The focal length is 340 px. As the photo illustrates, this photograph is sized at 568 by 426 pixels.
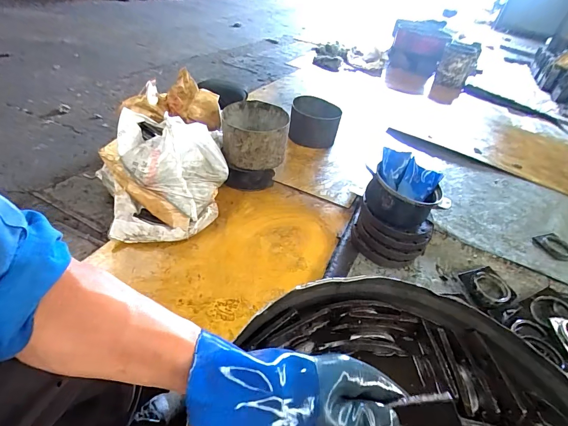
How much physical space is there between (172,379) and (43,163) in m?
1.483

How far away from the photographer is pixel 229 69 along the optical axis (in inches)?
104.87

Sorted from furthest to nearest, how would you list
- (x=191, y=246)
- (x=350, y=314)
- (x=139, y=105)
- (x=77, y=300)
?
(x=139, y=105), (x=191, y=246), (x=350, y=314), (x=77, y=300)

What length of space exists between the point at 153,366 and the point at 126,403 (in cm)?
16.9

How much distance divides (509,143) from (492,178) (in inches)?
23.57

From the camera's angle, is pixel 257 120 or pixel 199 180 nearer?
pixel 199 180

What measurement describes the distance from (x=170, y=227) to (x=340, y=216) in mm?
682

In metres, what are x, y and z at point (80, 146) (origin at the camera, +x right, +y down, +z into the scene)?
(-0.911, -0.300, 1.517)

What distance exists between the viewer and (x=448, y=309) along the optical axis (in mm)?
609

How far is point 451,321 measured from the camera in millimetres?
617

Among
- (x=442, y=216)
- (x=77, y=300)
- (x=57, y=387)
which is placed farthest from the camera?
(x=442, y=216)

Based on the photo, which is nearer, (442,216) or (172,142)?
(172,142)

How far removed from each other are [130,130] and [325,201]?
0.827 meters

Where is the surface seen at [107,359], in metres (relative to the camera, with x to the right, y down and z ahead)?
(-0.163, 0.135, 0.313)

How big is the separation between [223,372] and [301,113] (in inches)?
61.85

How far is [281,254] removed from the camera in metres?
1.227

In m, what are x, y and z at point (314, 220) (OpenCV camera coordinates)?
(0.124, 0.032, 1.391)

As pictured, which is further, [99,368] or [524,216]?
[524,216]

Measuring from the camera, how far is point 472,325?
591mm

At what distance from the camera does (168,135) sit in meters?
1.219

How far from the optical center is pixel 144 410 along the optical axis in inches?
27.82

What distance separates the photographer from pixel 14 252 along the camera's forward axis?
0.279 meters

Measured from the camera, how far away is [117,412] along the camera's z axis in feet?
1.413
